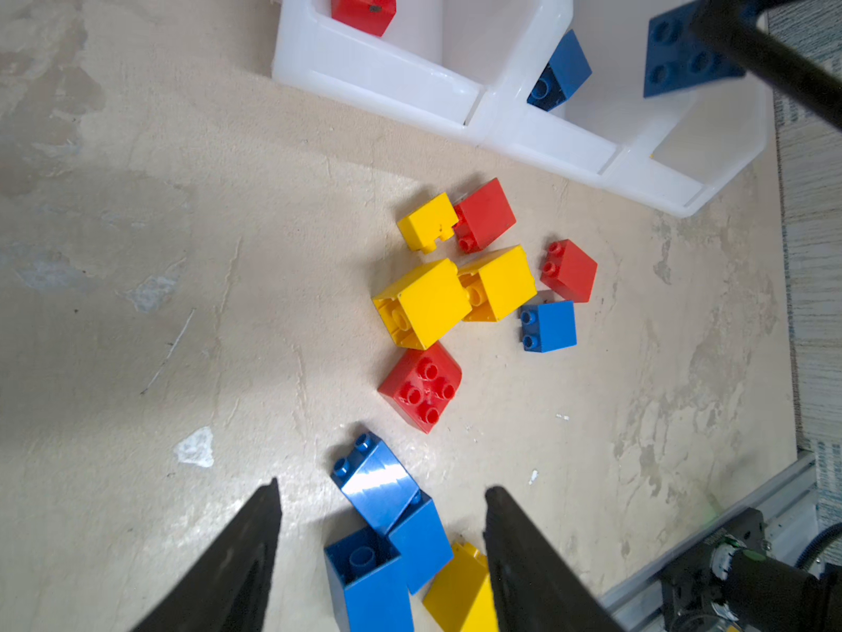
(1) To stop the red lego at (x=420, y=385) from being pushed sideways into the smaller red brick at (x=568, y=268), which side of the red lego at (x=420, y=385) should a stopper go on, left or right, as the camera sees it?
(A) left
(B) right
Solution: B
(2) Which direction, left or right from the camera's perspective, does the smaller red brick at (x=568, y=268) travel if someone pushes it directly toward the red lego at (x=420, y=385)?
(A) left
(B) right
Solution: A
